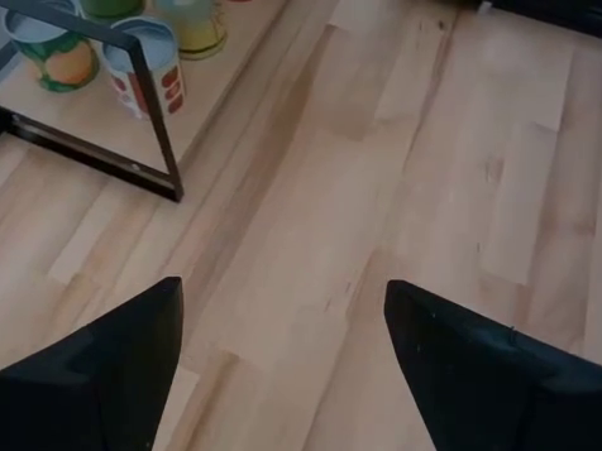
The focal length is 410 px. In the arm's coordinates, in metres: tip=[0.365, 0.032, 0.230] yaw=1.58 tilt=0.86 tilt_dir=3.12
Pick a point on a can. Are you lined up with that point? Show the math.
Can: at (55, 48)
Going straight down, the gripper lands at: (261, 406)
Gap right in the image ≈ -0.176 m
Gap up in the image ≈ 0.266 m
Image right, in the arm's axes = (cos(yaw), sin(yaw)) = (cos(1.58), sin(1.58)) = (-0.009, 1.000)
Image up, in the arm's axes = (-sin(yaw), cos(yaw)) = (-1.000, -0.009)
Move = gap right × image right + gap up × image up = -0.176 × (-0.009, 1.000) + 0.266 × (-1.000, -0.009) = (-0.264, -0.178) m
New position = tip + move = (0.365, 0.032) + (-0.264, -0.178) = (0.101, -0.146) m
Length of the move = √((-0.264)² + (-0.178)²) = 0.318 m
Lined up (within 0.02 m)? 0.318 ≥ 0.02, so no
